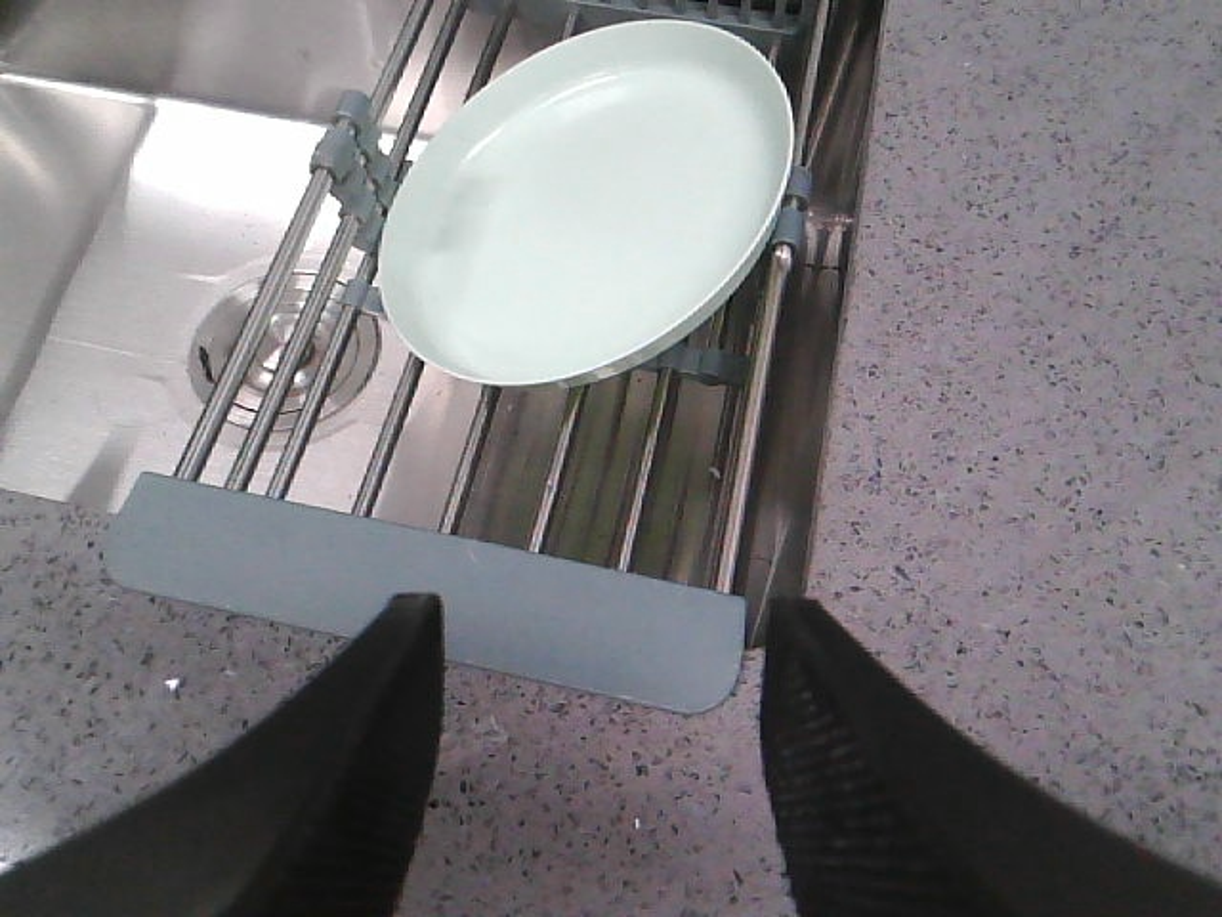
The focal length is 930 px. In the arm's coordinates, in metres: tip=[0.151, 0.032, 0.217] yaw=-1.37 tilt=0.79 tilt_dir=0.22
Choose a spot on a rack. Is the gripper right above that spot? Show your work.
Rack: pixel (497, 608)
Where the gripper would land: (613, 759)
Offset right in the image: about -0.034 m
Offset up in the image: about 0.042 m
Image right, in the arm's axes = (cos(yaw), sin(yaw)) = (cos(-1.37), sin(-1.37)) = (0.199, -0.980)
Image up, in the arm's axes = (-sin(yaw), cos(yaw)) = (0.980, 0.199)
Move = offset right * image right + offset up * image up = -0.034 * (0.199, -0.980) + 0.042 * (0.980, 0.199) = (0.034, 0.042) m
Target = tip + move = (0.151, 0.032) + (0.034, 0.042) = (0.185, 0.074) m
Distance to move = sqrt(0.034^2 + 0.042^2) = 0.054 m
Lined up (within 0.02 m)? 0.054 >= 0.02, so no
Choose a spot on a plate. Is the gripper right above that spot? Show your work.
Plate: pixel (587, 193)
Where the gripper would land: (613, 759)
Offset right in the image: about -0.015 m
Offset up in the image: about 0.244 m
Image right, in the arm's axes = (cos(yaw), sin(yaw)) = (cos(-1.37), sin(-1.37)) = (0.199, -0.980)
Image up, in the arm's axes = (-sin(yaw), cos(yaw)) = (0.980, 0.199)
Move = offset right * image right + offset up * image up = -0.015 * (0.199, -0.980) + 0.244 * (0.980, 0.199) = (0.236, 0.063) m
Target = tip + move = (0.151, 0.032) + (0.236, 0.063) = (0.387, 0.095) m
Distance to move = sqrt(0.236^2 + 0.063^2) = 0.244 m
Lined up (within 0.02 m)? 0.244 >= 0.02, so no
